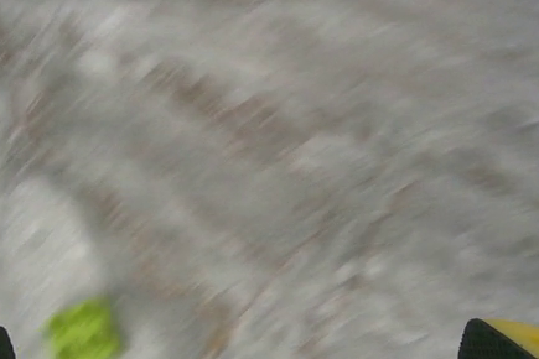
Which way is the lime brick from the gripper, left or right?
left
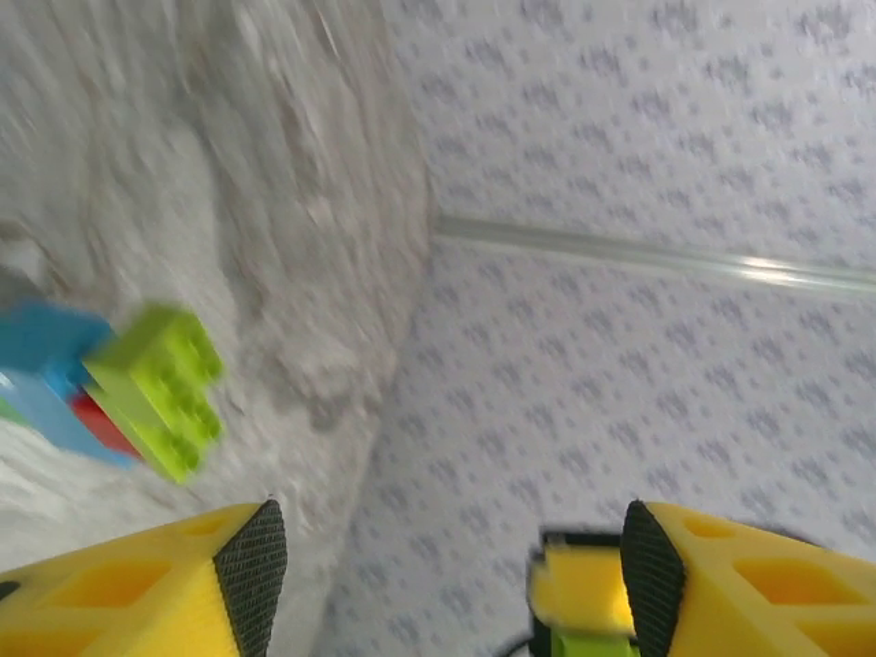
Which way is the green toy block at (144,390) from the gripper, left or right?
left
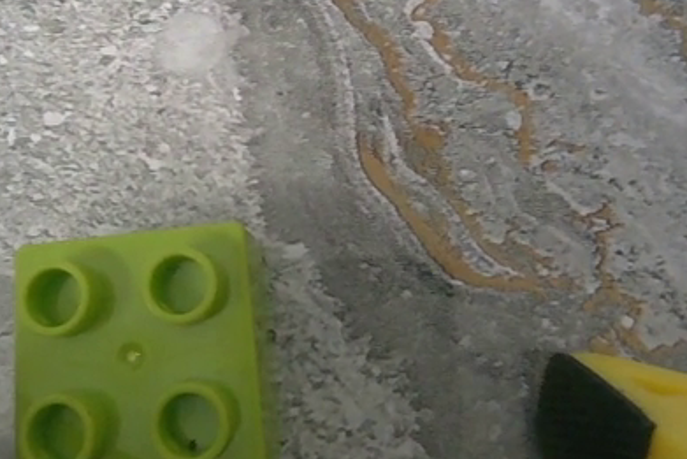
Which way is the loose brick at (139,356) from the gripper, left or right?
left
